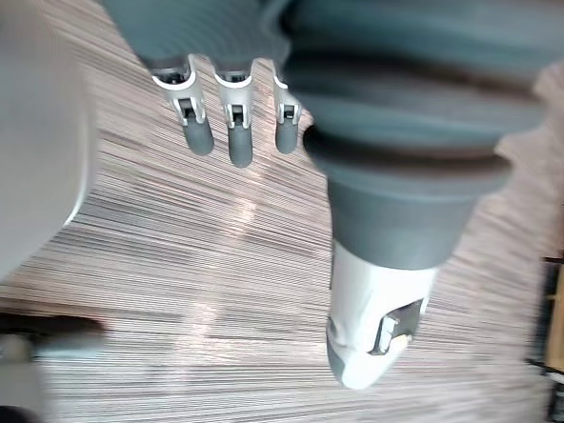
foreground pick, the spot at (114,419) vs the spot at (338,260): the spot at (338,260)
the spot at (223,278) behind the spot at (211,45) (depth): 571mm
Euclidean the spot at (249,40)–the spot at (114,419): 695mm
